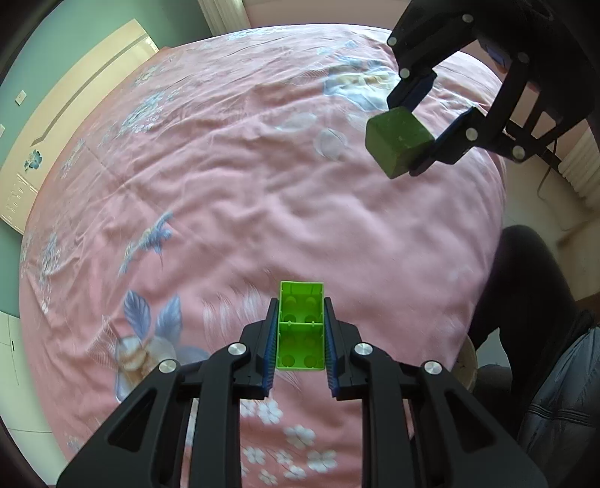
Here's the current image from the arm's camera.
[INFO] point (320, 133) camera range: 30.2 cm.
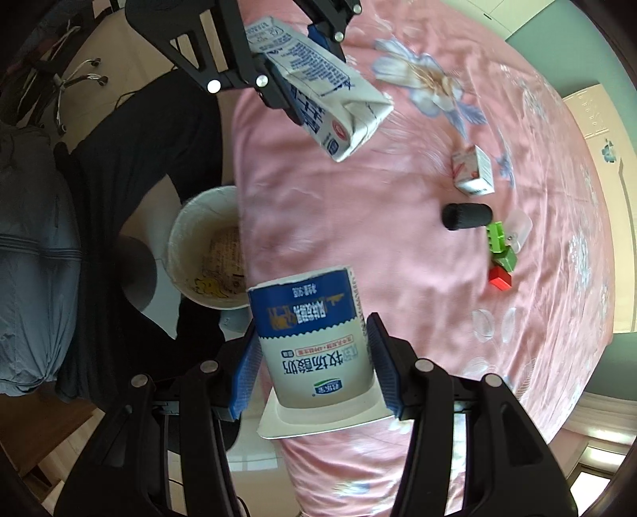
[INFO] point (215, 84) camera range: 9.5 cm.
